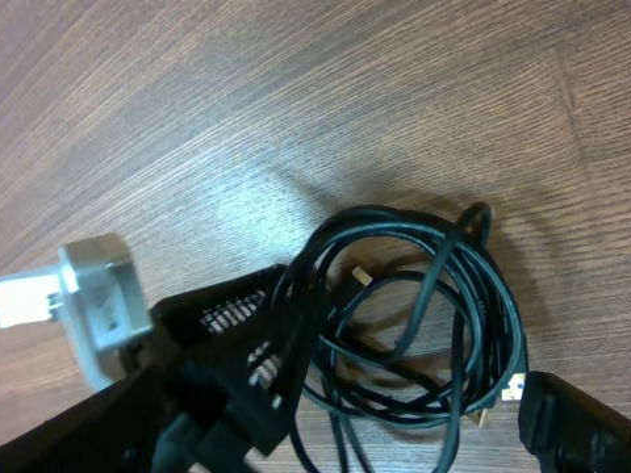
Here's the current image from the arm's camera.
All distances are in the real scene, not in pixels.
(1) Work out how far the point at (33, 126) is from the point at (100, 47). No need to be exact. Answer in a sentence.
Solution: In the real scene, the point at (33, 126) and the point at (100, 47) are separated by 5 in, point to point.
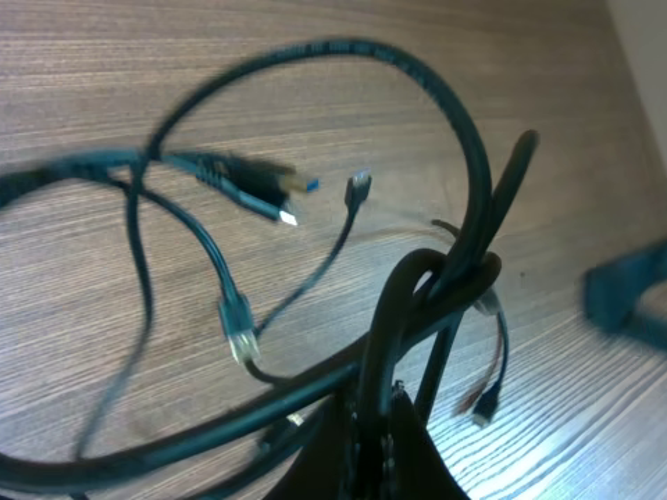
(2) Work out how far the point at (220, 68) is from the point at (210, 227). No need to be exact. Answer in a sentence.
Solution: In the real scene, the point at (220, 68) and the point at (210, 227) are separated by 6 in, point to point.
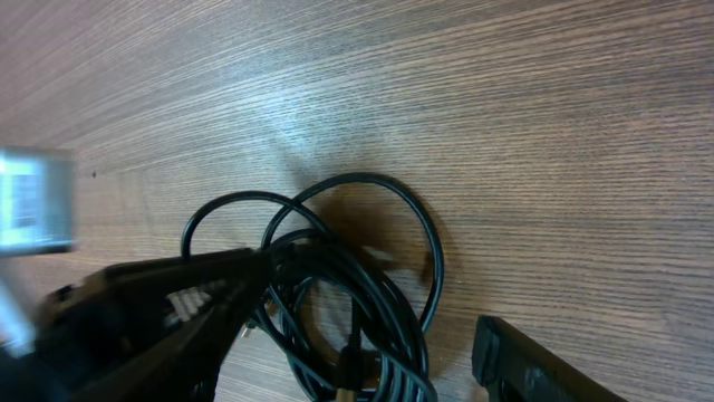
(3) Work out how far the point at (328, 228) is from the point at (260, 120). No need to be exact. Answer in a sentence.
Solution: In the real scene, the point at (328, 228) and the point at (260, 120) are separated by 4 in, point to point.
